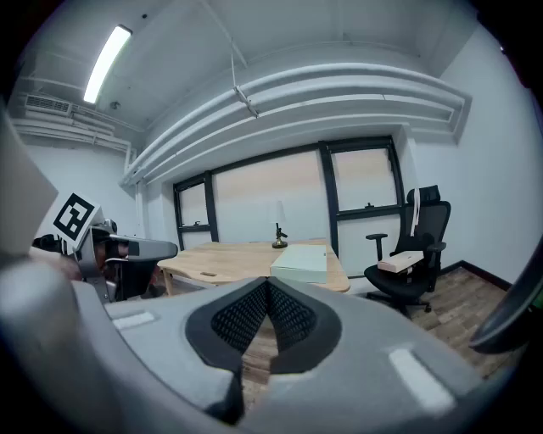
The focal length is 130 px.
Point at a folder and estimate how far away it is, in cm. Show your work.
Location: (301, 262)
Edges: (272, 264), (326, 264)
Apparent size = 326 - 272 = 54 px
Real size: about 23.0 cm
Distance from the camera = focal length * real size / apparent size = 130 * 23.0 / 54 = 55.4 cm
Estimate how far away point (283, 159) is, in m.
1.49
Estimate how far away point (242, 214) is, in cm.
170.0
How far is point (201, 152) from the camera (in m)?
1.46
